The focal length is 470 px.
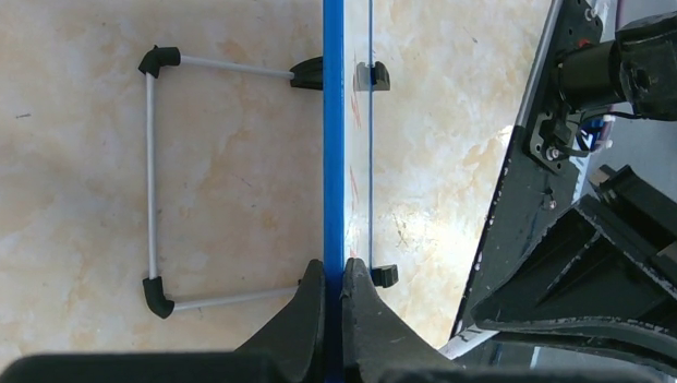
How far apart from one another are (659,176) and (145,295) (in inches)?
26.40

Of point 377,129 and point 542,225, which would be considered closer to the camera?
point 377,129

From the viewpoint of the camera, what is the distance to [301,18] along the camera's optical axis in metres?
0.34

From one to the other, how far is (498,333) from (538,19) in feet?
1.23

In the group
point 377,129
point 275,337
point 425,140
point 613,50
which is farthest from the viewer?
point 613,50

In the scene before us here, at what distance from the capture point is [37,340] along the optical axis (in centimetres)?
24.5

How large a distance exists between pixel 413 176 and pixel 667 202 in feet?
0.72

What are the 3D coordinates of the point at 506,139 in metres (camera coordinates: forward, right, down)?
(0.467, 0.166, -0.051)

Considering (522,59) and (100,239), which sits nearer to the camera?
(100,239)

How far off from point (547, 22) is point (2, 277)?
1.728ft

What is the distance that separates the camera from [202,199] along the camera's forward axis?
0.972 ft

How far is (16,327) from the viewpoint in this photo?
0.24m

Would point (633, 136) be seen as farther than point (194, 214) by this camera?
Yes

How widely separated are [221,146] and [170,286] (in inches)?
3.65

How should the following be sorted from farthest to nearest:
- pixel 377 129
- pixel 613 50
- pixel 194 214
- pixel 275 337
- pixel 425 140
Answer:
pixel 613 50
pixel 425 140
pixel 377 129
pixel 194 214
pixel 275 337

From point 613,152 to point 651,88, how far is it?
7.43 inches

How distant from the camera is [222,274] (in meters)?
0.30

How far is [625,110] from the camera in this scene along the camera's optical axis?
54.0 centimetres

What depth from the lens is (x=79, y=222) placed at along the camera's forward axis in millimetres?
257

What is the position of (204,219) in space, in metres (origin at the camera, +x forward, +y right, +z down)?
(0.297, -0.085, 0.018)

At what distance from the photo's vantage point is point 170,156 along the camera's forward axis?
286mm

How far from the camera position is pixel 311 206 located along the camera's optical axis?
0.34 meters

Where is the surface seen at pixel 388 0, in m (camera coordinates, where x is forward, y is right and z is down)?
(0.384, 0.040, -0.153)
